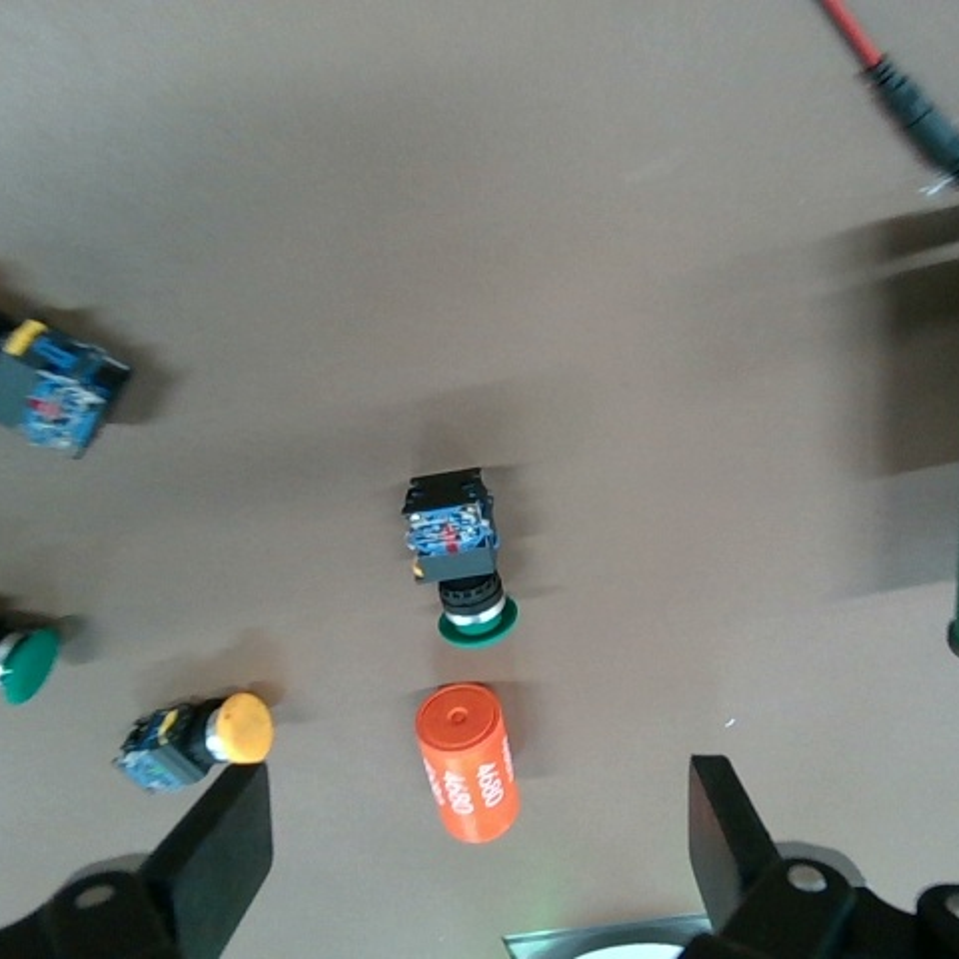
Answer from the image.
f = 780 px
the green-capped button at pixel [460, 550] alignment move from the gripper axis - 0.021 meters left and 0.020 meters up
tool tip to the orange-capped button at pixel [196, 738] along axis - 0.238 meters
the green-capped button at pixel [460, 550] camera depth - 0.335 meters
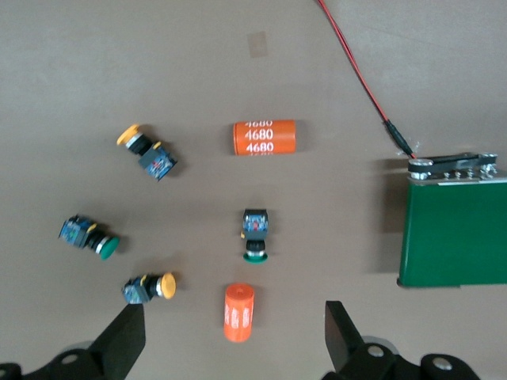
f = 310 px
tool tip to the cylinder along axis - 0.301 meters
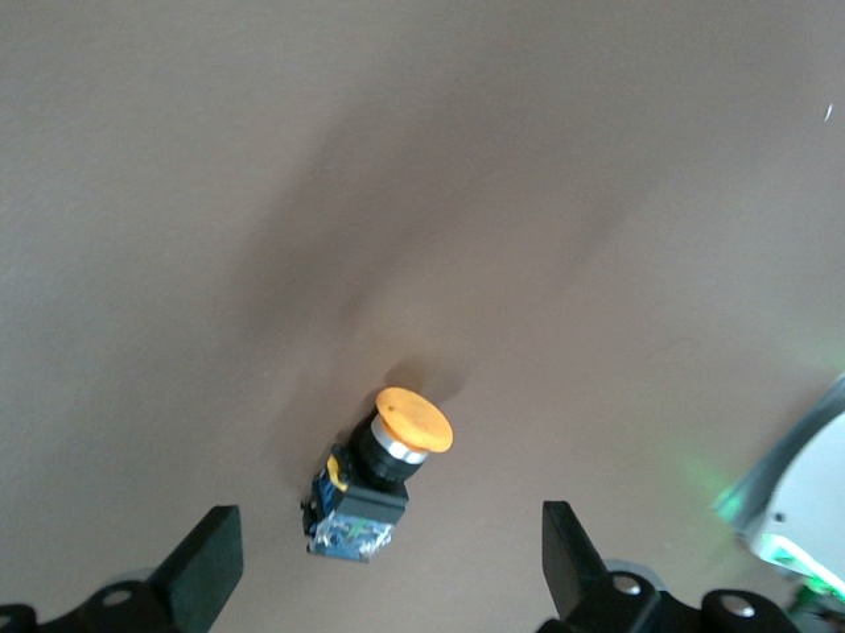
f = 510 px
tool tip to the button at pixel [383, 468] along axis - 0.052 meters
